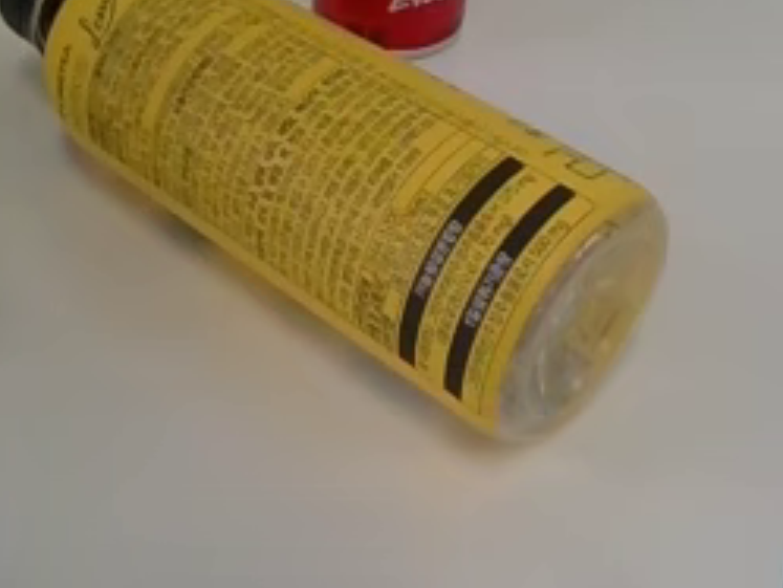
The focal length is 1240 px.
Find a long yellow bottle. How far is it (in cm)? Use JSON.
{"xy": [501, 271], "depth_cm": 24.7}
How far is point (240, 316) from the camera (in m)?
0.313
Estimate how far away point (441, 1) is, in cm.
40.4
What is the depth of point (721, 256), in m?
0.342
